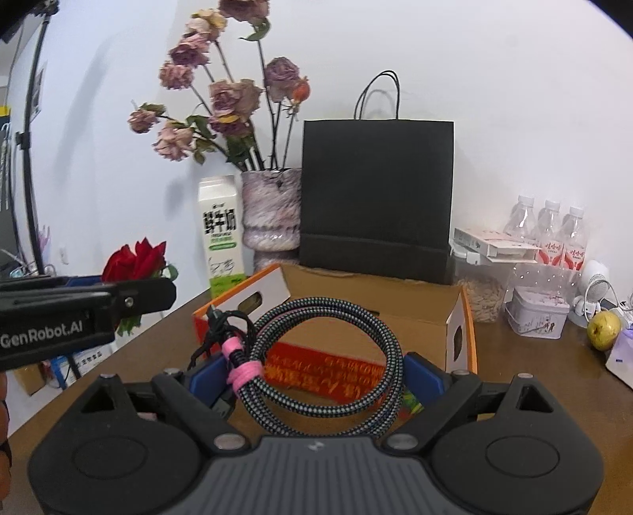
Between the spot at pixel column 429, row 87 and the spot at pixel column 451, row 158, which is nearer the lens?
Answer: the spot at pixel column 451, row 158
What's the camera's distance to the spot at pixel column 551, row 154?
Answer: 0.390 m
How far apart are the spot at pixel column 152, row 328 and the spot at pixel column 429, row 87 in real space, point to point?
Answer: 0.667 m
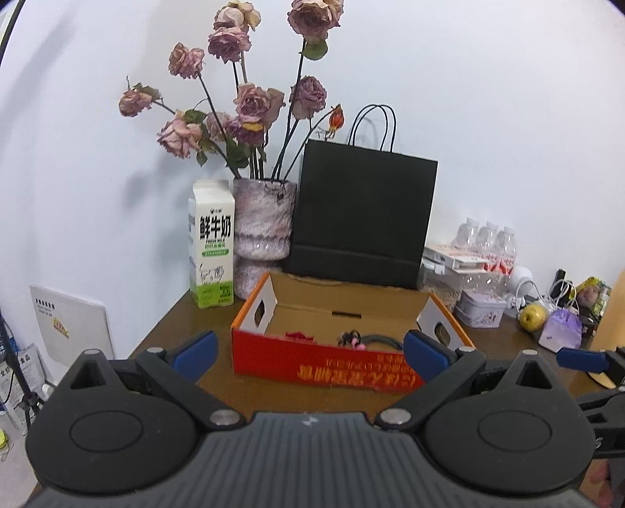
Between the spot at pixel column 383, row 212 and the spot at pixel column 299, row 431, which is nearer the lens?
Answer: the spot at pixel column 299, row 431
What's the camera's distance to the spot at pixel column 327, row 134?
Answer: 0.386 m
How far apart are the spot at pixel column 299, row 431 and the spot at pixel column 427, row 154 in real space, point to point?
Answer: 0.666 m
